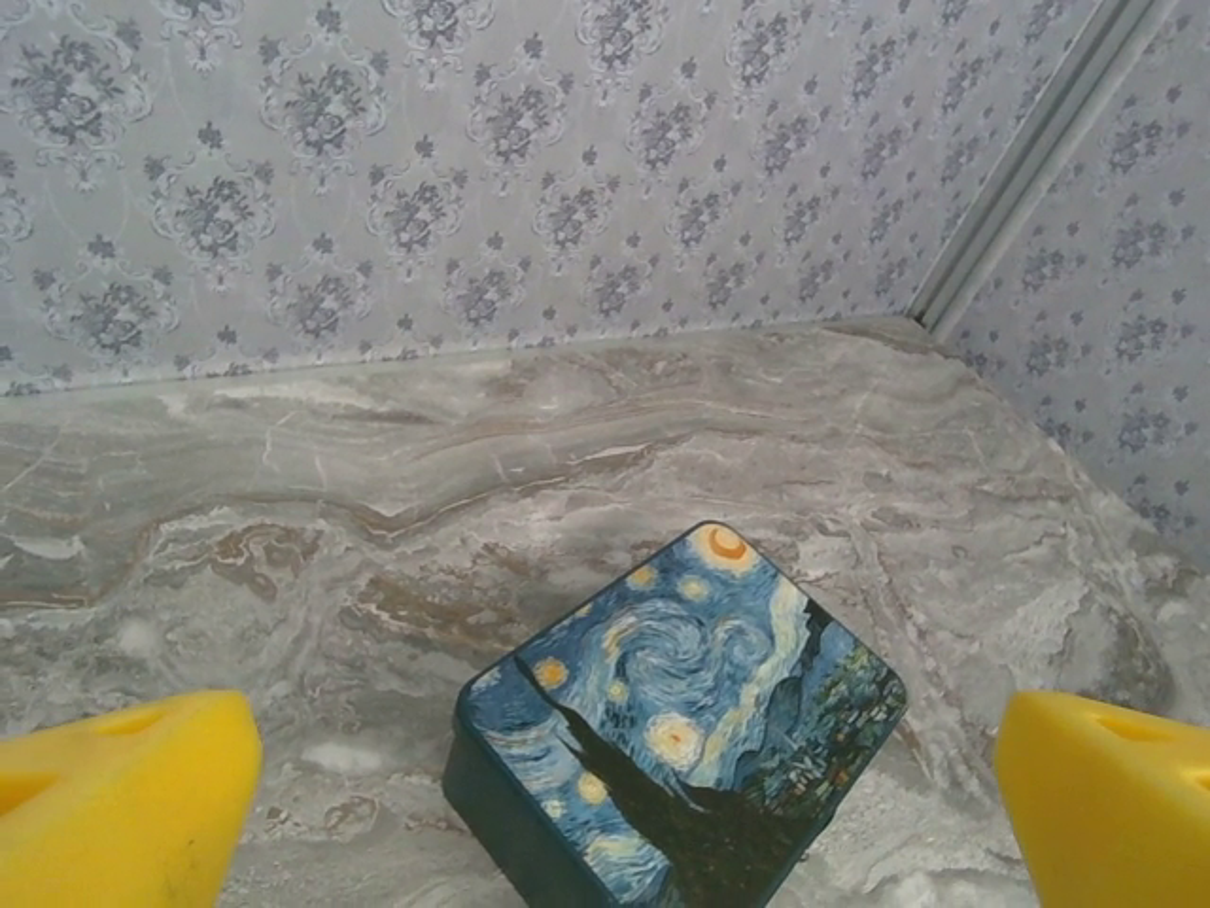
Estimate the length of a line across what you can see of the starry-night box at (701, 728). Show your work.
True span ≈ 18.3 cm
Endpoints: (507, 877), (838, 624)
Span in the image = √((838 - 507)² + (877 - 624)²) = 417 px
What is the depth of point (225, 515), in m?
0.395
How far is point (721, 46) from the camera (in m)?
0.497
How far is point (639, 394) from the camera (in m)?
0.574
